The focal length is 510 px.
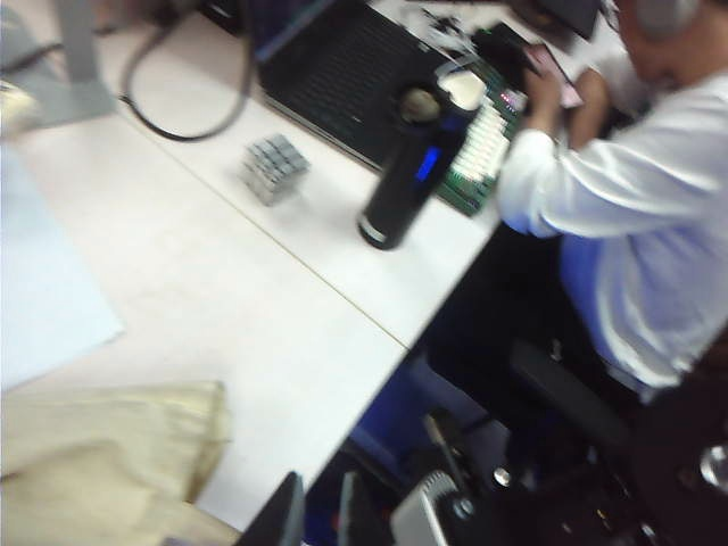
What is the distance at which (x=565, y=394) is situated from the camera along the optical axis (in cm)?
84.5

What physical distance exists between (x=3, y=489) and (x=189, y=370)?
0.608ft

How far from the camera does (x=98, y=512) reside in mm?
402

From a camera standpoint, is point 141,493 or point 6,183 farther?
point 6,183

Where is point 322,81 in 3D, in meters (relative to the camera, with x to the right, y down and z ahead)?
(-0.082, -0.308, 0.824)

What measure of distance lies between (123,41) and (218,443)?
0.596 m

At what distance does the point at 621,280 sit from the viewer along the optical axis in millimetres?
885

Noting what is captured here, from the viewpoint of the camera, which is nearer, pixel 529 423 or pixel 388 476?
pixel 529 423

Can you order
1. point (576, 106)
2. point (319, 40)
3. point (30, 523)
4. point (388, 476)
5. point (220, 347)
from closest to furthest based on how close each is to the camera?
point (30, 523) → point (220, 347) → point (319, 40) → point (576, 106) → point (388, 476)

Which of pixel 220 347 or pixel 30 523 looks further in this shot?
pixel 220 347

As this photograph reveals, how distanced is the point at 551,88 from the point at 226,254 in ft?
2.232

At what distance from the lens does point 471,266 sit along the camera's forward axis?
39.67 inches

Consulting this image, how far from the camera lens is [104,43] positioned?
0.727 metres

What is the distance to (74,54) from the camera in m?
0.640

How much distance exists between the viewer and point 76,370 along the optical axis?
0.501 m

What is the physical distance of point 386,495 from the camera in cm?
126.5

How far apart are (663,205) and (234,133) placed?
0.608 meters

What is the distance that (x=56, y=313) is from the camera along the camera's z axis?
520mm

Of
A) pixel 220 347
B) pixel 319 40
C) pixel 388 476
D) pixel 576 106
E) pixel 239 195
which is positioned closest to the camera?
pixel 220 347

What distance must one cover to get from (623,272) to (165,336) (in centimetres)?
72.7

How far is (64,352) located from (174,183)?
244mm

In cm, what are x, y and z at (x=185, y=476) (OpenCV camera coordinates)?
(-15.7, 16.8, 43.3)

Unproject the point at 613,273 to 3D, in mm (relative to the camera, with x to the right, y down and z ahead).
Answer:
(411, -2, 889)
